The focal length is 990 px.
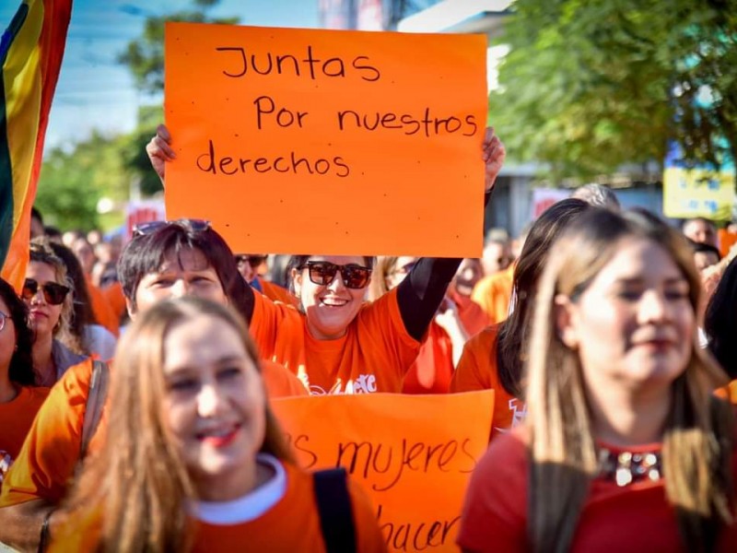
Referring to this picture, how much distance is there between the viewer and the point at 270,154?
145 inches

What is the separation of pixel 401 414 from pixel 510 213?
88.7 ft

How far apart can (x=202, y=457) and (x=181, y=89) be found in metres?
1.91

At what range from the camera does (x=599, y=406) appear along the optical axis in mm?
2084

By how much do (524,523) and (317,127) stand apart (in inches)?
82.4

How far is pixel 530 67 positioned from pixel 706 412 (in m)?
13.6

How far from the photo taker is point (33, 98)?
379 centimetres

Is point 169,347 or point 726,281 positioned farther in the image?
point 726,281

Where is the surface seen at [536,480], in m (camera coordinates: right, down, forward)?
(0.34, 0.41, 1.99)

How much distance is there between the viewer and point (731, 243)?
9.59 meters

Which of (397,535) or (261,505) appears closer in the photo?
(261,505)

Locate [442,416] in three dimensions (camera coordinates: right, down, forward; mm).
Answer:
(223, 420, 2988)

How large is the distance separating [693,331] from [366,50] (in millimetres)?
2024

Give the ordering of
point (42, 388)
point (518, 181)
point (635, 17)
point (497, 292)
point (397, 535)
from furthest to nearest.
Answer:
point (518, 181) > point (635, 17) > point (497, 292) > point (42, 388) > point (397, 535)

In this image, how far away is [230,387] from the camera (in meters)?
2.08

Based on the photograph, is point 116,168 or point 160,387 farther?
point 116,168

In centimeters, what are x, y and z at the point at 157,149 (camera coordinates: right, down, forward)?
(-76, -46, 359)

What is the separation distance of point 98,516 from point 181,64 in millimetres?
1985

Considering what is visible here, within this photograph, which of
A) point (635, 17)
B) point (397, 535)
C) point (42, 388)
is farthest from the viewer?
point (635, 17)

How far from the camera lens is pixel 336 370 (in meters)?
3.70

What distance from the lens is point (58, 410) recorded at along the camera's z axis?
2.62 meters

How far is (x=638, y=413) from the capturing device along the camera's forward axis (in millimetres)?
2070

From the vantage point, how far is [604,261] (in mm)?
2021
